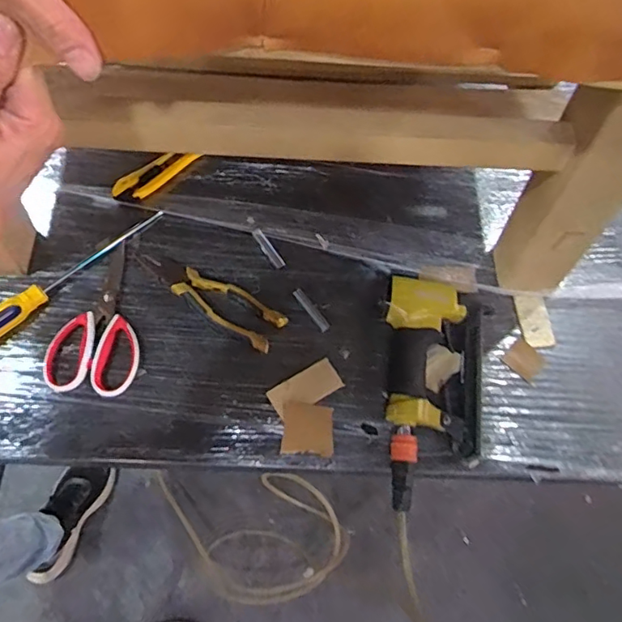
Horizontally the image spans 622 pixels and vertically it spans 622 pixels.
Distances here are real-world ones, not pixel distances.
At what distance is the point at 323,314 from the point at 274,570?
0.772 metres

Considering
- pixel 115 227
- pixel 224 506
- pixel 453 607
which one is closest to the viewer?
pixel 115 227

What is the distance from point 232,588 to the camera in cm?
115.2

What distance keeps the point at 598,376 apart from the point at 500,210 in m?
0.243

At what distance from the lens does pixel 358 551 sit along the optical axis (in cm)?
121.1

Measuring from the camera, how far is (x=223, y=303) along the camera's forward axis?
2.091 ft

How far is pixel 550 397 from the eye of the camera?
622mm

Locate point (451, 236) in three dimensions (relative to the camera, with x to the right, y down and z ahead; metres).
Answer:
(0.183, -0.096, 0.700)

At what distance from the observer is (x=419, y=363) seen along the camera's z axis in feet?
2.036

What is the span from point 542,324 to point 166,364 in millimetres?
450

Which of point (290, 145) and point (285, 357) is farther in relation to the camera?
point (285, 357)

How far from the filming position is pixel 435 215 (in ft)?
2.336

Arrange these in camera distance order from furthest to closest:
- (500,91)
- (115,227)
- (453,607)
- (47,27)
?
(453,607), (115,227), (500,91), (47,27)

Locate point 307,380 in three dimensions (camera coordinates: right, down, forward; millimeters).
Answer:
(-4, 79, 615)

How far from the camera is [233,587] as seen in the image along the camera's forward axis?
115.3 cm

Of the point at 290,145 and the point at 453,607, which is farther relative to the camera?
the point at 453,607

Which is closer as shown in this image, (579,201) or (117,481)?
(579,201)

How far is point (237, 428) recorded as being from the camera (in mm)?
591

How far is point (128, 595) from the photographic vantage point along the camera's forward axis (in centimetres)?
115.3

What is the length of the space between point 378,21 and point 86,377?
18.45 inches

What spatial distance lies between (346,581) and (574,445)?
0.795 m

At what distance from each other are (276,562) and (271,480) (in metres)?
0.174

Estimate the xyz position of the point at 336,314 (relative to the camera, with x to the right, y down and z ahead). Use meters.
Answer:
(0.031, 0.004, 0.649)
